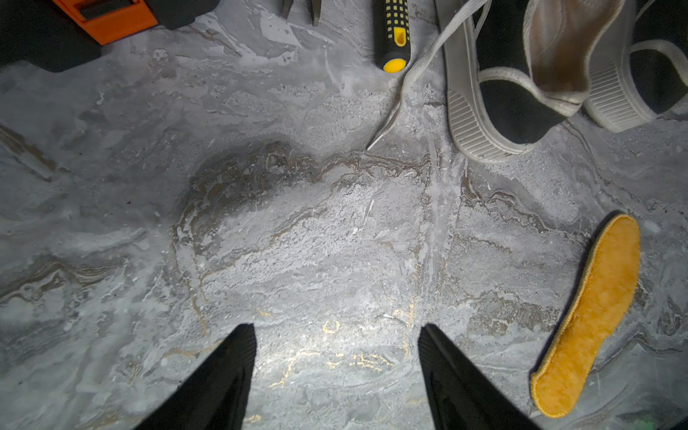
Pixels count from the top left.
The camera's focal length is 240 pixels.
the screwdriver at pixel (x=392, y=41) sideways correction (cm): right 4.3
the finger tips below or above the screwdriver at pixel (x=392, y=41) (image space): below
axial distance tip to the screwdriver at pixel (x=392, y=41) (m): 0.161
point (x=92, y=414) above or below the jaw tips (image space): below
